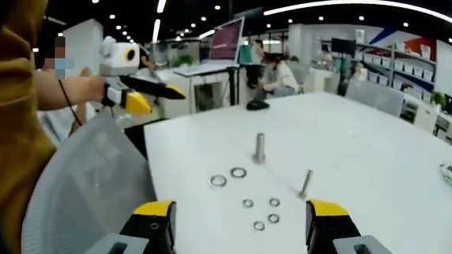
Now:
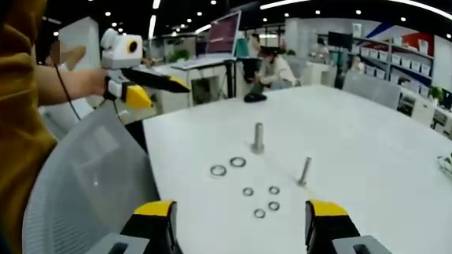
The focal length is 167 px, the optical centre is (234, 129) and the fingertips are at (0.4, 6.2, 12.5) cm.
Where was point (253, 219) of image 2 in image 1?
[252, 231]
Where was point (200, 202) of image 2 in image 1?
[200, 213]
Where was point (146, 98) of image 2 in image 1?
[146, 105]
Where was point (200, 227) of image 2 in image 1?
[199, 239]
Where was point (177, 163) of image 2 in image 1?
[177, 171]
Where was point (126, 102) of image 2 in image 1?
[126, 109]
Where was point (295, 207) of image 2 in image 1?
[295, 220]
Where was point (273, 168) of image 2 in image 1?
[274, 179]
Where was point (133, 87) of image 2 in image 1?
[132, 94]
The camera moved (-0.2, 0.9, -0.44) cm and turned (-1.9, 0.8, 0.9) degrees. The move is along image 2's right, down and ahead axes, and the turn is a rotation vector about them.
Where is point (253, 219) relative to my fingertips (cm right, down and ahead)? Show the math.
Match in image 1: (252, 231)
Lens distortion: too large to triangulate
Depth by eye ≈ 21.8 cm
Right of the camera ≈ 2.8 cm
Down from the camera ≈ 13.1 cm
From the fingertips = (right, down, depth) − fingertips = (2.8, 13.1, 21.8) − (0.4, 6.2, 12.5) = (2.4, 6.9, 9.3) cm
Would the fingertips close on that exact spot? no
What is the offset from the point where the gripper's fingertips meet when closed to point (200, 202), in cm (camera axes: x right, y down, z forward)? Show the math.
Match in image 1: (200, 213)
Lens distortion: too large to triangulate
Depth by eye ≈ 24.8 cm
Right of the camera ≈ -5.4 cm
Down from the camera ≈ 11.8 cm
From the fingertips = (right, down, depth) − fingertips = (-5.4, 11.8, 24.8) − (0.4, 6.2, 12.5) = (-5.8, 5.6, 12.3) cm
Would the fingertips close on that exact spot? no
